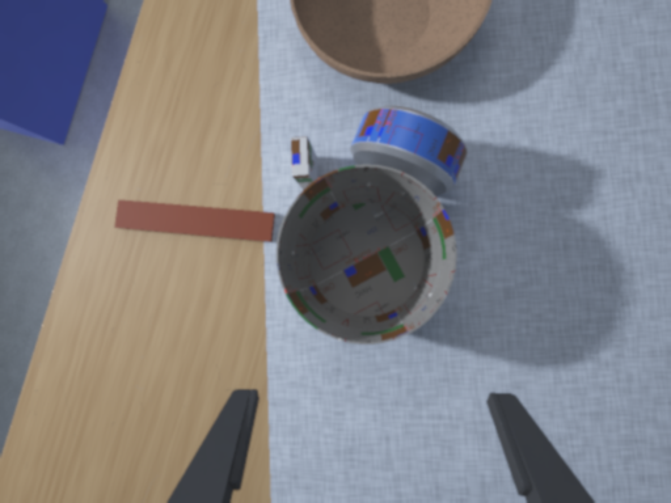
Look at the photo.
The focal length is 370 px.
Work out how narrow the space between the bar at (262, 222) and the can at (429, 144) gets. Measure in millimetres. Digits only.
87
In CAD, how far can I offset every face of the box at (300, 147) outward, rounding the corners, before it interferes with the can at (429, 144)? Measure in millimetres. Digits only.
32
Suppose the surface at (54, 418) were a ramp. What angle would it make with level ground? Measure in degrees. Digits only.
0
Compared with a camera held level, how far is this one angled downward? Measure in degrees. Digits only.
83
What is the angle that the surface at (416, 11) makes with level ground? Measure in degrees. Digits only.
0
